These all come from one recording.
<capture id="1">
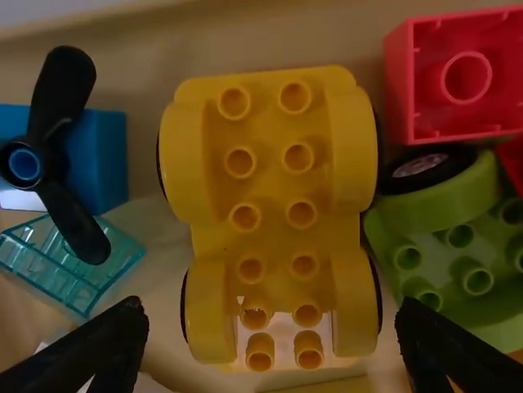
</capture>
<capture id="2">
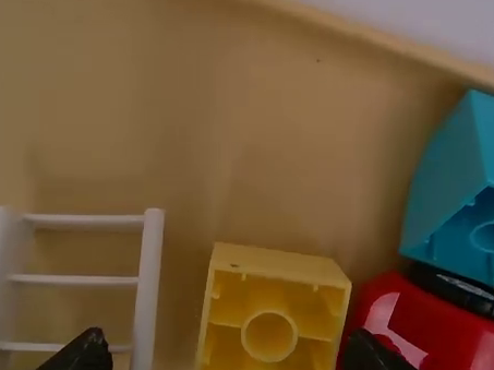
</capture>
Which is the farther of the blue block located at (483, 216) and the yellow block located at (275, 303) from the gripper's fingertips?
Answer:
the blue block
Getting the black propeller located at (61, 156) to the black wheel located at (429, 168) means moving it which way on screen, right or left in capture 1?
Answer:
right
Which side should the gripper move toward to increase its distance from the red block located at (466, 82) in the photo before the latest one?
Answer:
left
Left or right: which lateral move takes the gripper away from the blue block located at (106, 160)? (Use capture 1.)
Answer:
right
